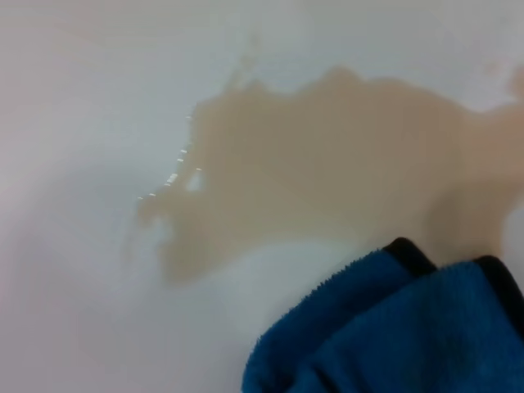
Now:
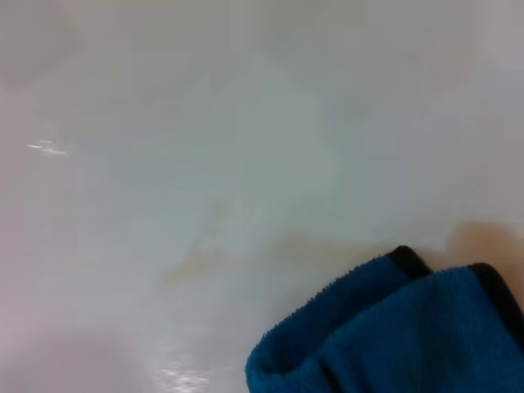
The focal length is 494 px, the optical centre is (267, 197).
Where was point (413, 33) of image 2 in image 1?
out of view
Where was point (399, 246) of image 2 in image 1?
moved
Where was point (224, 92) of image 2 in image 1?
out of view
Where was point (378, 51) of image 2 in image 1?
out of view
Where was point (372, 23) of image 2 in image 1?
out of view
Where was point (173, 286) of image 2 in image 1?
[201, 119]
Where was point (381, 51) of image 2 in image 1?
out of view
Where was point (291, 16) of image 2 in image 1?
out of view
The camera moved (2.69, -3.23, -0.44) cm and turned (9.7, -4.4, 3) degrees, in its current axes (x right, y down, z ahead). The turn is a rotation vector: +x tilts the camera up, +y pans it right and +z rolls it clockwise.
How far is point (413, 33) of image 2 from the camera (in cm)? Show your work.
Match in image 1: out of view, so can't triangulate
Depth ~ 22.0 cm
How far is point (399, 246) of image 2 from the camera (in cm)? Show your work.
Match in image 1: it moved, so can't triangulate
Depth ~ 19.2 cm
